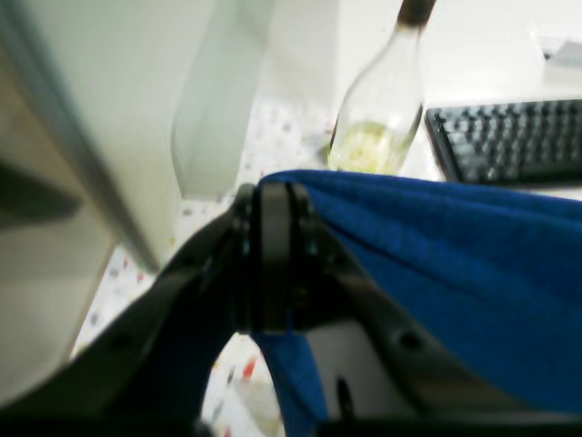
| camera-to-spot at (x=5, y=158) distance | 450 millimeters |
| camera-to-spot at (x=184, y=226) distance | 395 millimeters |
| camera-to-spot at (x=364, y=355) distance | 66 millimeters |
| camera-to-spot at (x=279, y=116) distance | 501 millimeters |
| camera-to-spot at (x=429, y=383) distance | 55 millimeters |
